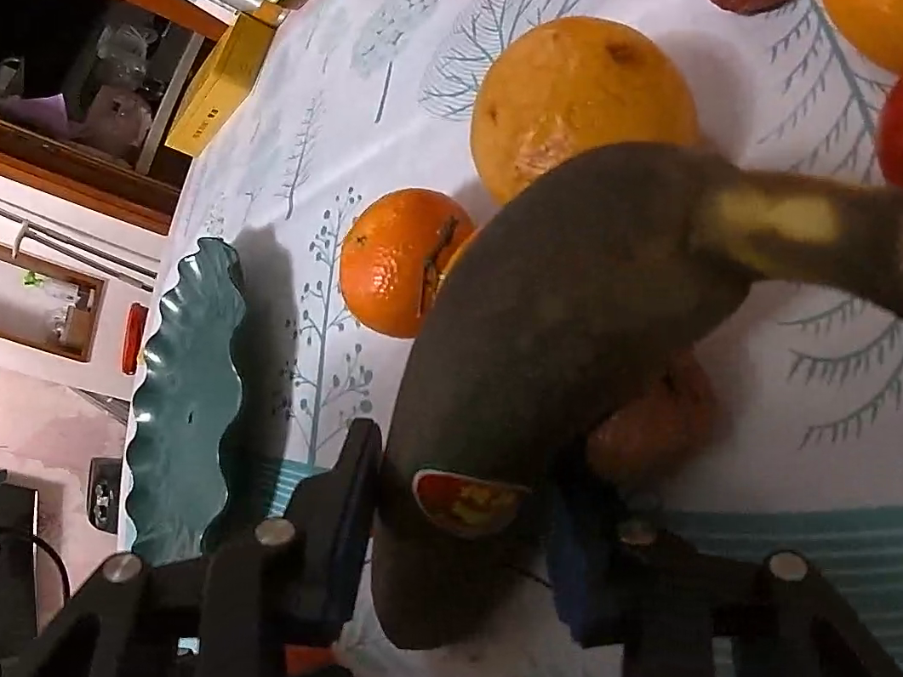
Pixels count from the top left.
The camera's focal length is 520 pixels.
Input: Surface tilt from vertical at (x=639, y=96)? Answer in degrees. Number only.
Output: 31
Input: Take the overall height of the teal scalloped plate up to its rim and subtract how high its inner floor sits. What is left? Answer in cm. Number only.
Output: 1.9
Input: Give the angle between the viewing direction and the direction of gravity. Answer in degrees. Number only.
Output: 48
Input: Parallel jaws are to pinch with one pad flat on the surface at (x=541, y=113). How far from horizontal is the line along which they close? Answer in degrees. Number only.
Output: 73
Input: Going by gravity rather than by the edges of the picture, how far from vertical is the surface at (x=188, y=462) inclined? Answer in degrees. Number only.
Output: 88
